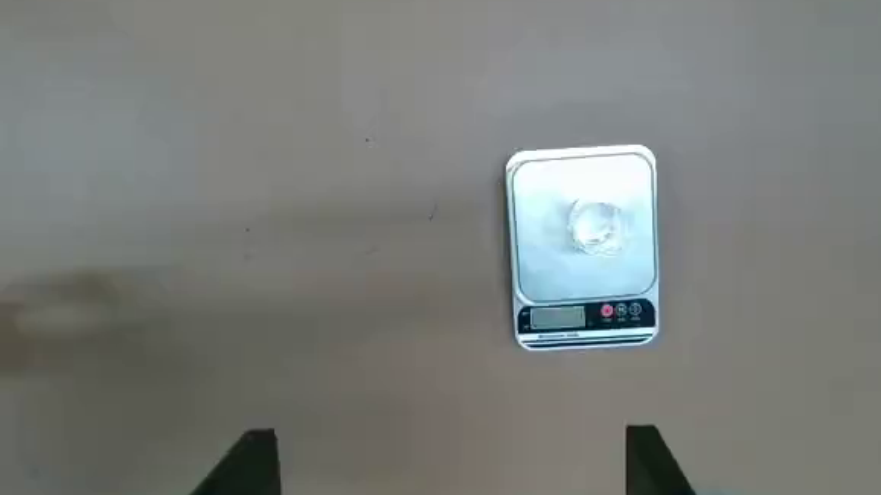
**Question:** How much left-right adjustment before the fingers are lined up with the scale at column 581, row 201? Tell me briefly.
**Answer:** About 0.095 m right, I think.

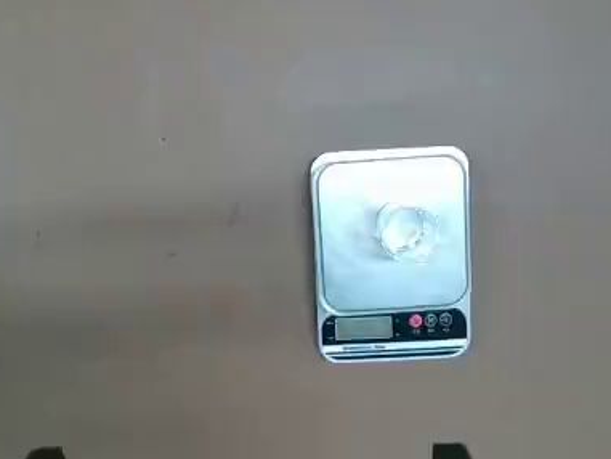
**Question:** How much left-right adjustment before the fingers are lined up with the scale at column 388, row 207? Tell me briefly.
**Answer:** About 0.098 m right, I think.

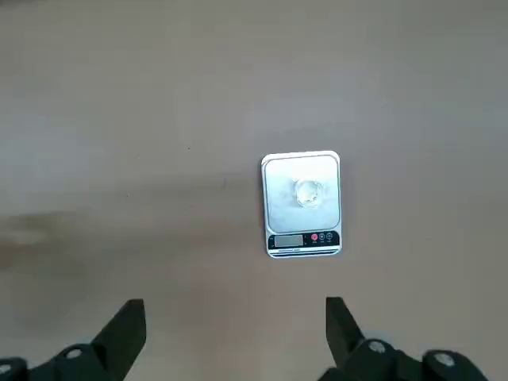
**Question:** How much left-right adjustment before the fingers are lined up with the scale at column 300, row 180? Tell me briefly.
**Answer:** About 0.091 m right, I think.

